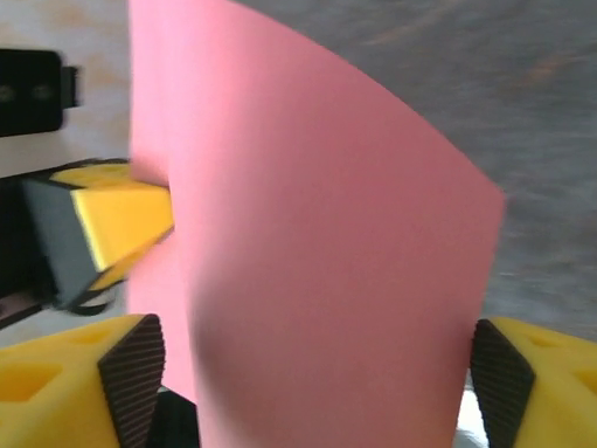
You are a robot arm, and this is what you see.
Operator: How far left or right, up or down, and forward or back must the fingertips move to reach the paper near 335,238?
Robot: 4 mm right, 14 mm up and 15 mm forward
